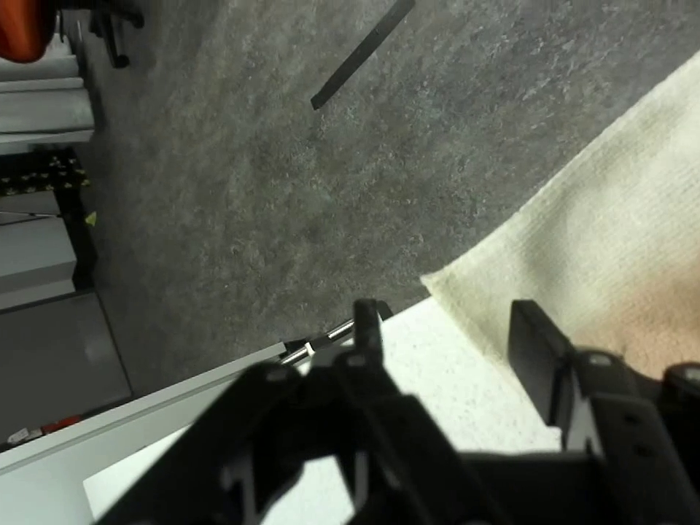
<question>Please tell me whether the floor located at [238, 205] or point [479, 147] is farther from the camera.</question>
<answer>The floor located at [238, 205], it's more distant.</answer>
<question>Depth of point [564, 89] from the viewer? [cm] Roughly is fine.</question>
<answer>The camera is 111 cm from point [564, 89].</answer>
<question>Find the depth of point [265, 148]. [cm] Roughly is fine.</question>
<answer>Approximately 195 cm.</answer>
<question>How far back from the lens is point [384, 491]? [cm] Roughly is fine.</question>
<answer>8 cm.</answer>
